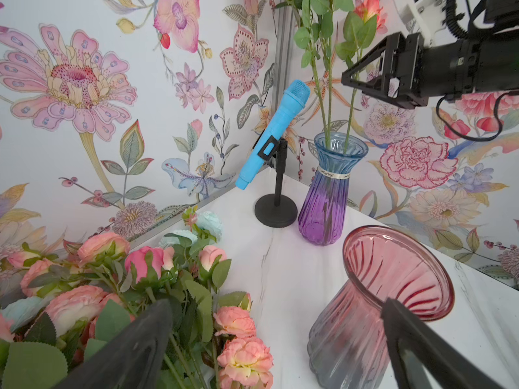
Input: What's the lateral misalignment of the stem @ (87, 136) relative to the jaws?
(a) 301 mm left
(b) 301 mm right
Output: (a) 301 mm left
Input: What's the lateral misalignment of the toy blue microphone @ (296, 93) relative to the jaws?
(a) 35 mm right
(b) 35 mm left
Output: (a) 35 mm right
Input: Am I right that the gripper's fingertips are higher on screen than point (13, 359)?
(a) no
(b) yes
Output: (b) yes
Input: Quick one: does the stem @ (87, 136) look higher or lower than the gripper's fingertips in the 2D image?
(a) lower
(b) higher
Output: (b) higher
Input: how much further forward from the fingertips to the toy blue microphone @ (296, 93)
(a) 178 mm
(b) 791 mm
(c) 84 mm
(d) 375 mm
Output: (d) 375 mm
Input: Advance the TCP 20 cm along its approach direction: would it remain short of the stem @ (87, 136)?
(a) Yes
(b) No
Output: (a) Yes
